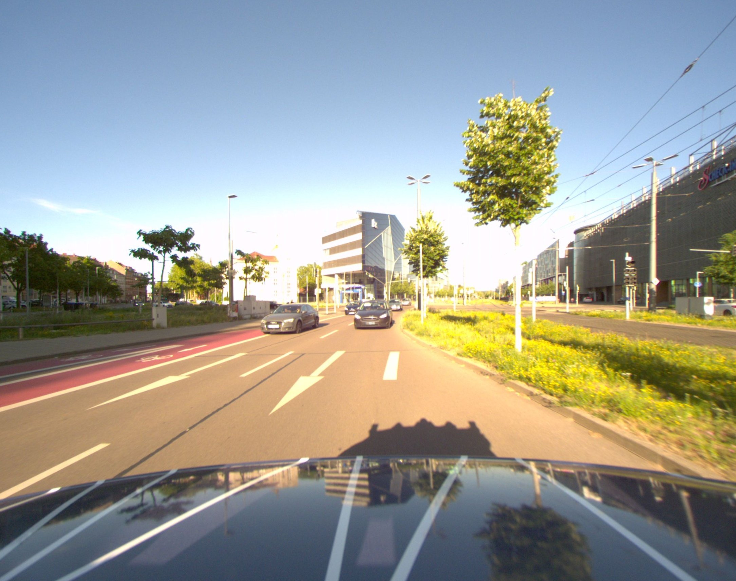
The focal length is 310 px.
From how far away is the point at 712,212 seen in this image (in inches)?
1889

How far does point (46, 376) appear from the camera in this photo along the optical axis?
7329 millimetres

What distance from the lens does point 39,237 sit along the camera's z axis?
44.9m

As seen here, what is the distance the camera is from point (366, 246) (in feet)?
241

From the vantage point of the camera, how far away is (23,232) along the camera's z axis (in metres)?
43.1

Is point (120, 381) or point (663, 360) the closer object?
point (120, 381)

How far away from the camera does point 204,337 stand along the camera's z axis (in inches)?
563

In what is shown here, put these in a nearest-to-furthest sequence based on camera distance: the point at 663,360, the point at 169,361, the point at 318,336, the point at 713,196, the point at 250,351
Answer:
the point at 663,360
the point at 169,361
the point at 250,351
the point at 318,336
the point at 713,196

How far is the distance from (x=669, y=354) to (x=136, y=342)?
17.8 m

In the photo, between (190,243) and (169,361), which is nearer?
(169,361)

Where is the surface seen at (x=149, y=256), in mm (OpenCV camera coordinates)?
(-13348, -2080, 18565)

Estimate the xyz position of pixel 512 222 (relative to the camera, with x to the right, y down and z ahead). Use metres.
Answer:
(3.23, -1.53, 7.10)

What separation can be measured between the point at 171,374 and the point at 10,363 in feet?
18.1

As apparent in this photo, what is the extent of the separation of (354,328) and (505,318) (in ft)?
31.4

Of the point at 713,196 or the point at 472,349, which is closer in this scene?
the point at 472,349

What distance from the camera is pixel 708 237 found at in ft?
163

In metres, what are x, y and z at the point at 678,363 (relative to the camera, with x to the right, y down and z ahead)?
(6.90, 1.64, 7.02)

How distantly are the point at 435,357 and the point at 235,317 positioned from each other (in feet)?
54.9

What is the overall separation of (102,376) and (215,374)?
2793mm

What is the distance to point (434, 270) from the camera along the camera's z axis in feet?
59.3

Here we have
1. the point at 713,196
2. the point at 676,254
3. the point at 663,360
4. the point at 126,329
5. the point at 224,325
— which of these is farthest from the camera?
the point at 676,254

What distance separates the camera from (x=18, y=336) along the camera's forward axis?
40.3 ft

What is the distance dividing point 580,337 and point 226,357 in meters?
11.7
